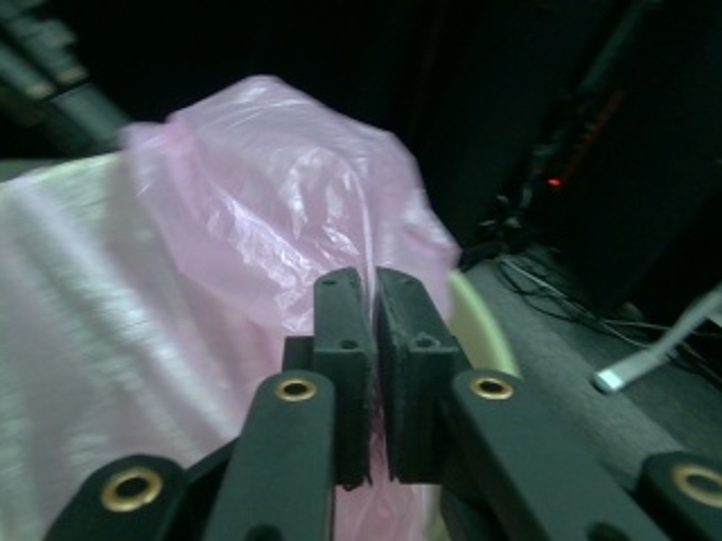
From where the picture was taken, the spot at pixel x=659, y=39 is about 1619 mm away.
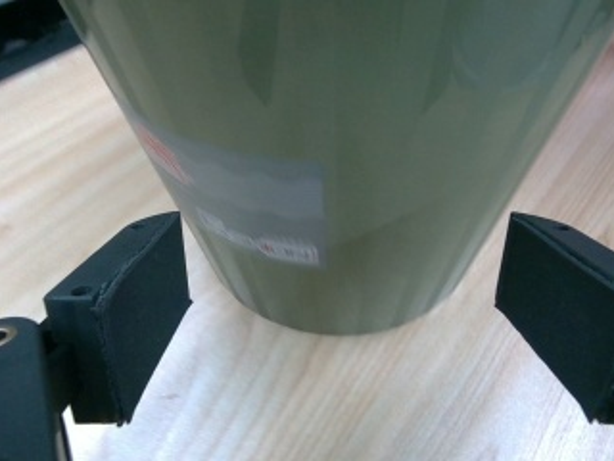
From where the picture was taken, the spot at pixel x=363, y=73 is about 90 mm away.
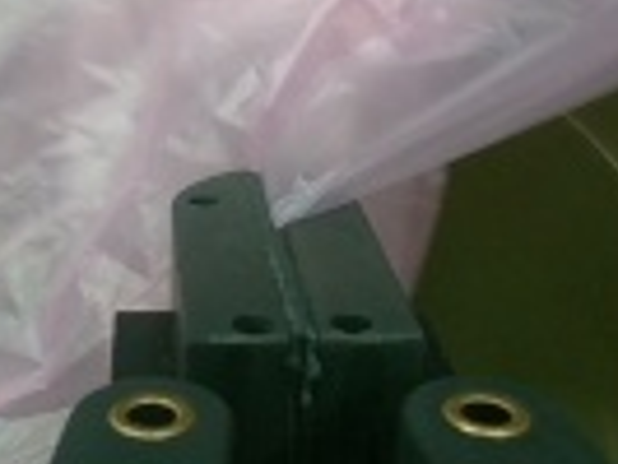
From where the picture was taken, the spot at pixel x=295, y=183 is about 105 mm away.
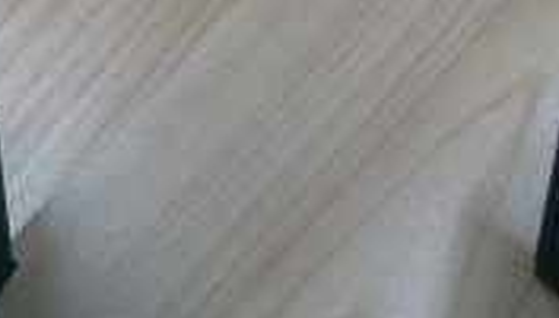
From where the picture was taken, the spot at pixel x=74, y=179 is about 105 mm away.
